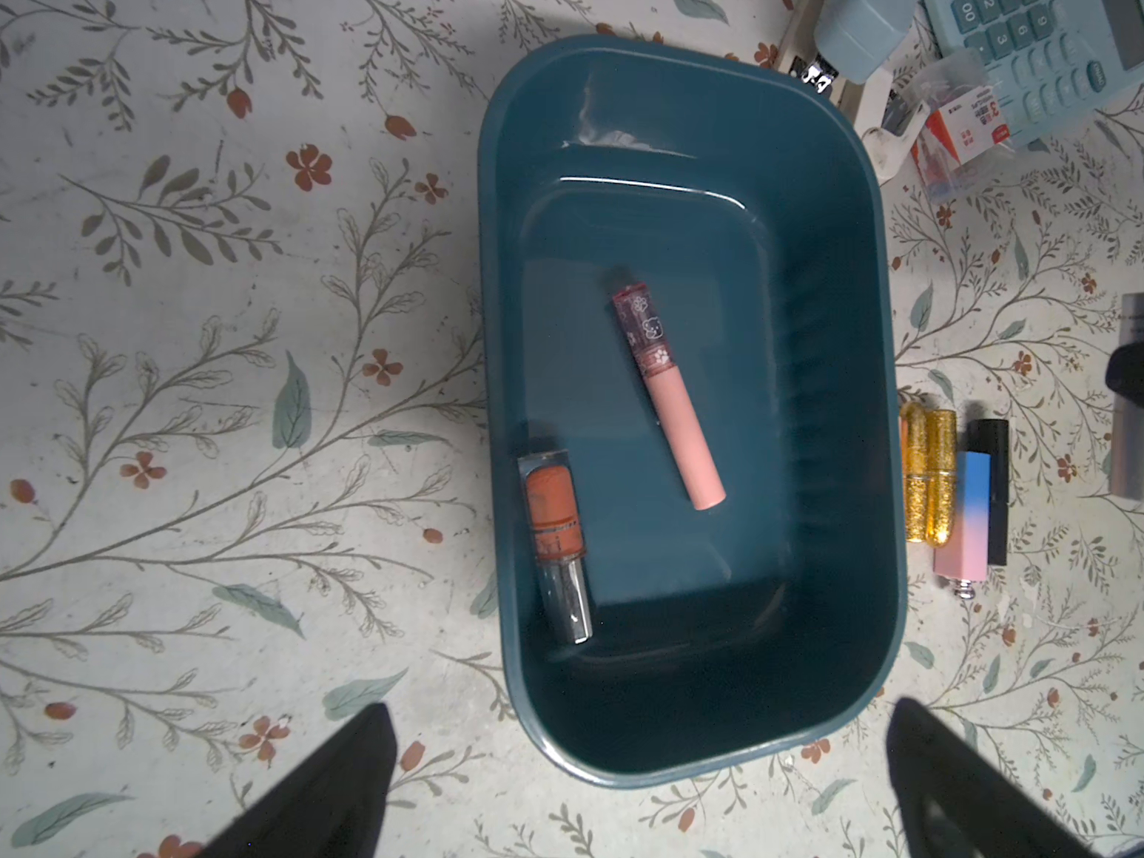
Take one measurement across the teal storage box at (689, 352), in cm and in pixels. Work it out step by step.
Real size ≈ 24.4 cm
Endpoints: (674, 48), (711, 771)
Size in pixels = √((711 − 674)² + (771 − 48)²) = 724 px
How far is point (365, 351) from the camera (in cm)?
20.5
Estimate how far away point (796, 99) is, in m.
0.201
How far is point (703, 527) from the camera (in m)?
0.247
